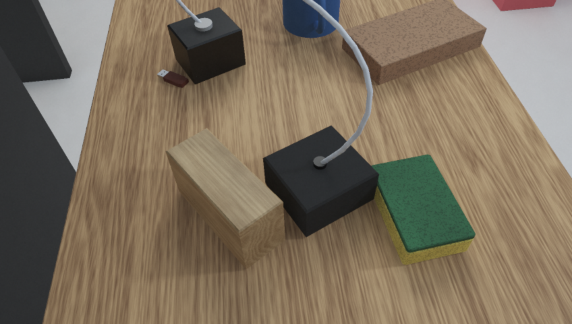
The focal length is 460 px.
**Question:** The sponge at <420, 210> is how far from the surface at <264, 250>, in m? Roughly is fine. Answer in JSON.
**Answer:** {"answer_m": 0.15}

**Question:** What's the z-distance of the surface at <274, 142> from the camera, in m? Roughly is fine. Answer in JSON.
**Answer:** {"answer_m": 0.53}

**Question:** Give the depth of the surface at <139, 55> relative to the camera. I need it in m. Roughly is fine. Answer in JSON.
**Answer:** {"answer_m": 0.64}

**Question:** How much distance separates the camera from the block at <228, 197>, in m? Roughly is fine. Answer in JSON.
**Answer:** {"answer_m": 0.40}

